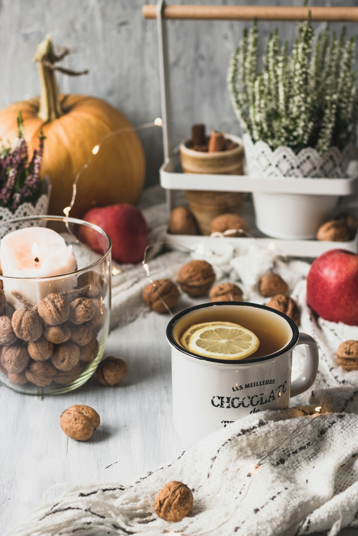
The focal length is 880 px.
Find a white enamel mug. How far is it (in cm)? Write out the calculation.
Location: (234, 378)
Edge pixels: (173, 402), (305, 334)
Apparent size = sqrt((305 - 173)^2 + (402 - 334)^2) = 148 px
Physical size ≈ 11.2 cm
Distance from the camera = focal length * physical size / apparent size = 880 * 11.2 / 148 = 66.6 cm
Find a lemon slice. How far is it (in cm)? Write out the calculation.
Location: (223, 341)
Edge pixels: (189, 341), (259, 342)
Apparent size = sqrt((259 - 189)^2 + (342 - 341)^2) = 70 px
Physical size ≈ 5.3 cm
Distance from the camera = focal length * physical size / apparent size = 880 * 5.3 / 70 = 66.6 cm
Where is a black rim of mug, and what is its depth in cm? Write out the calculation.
Location: (233, 361)
Edge pixels: (166, 331), (298, 335)
Apparent size = sqrt((298 - 166)^2 + (335 - 331)^2) = 132 px
Physical size ≈ 10.0 cm
Distance from the camera = focal length * physical size / apparent size = 880 * 10.0 / 132 = 66.7 cm
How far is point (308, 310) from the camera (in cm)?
85.5
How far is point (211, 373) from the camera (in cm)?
64.6
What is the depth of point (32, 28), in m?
1.122
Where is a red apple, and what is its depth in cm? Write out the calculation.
Location: (119, 231)
Edge pixels: (88, 211), (145, 248)
Apparent size = sqrt((145 - 88)^2 + (248 - 211)^2) = 68 px
Physical size ≈ 7.4 cm
Distance from the camera = focal length * physical size / apparent size = 880 * 7.4 / 68 = 95.8 cm
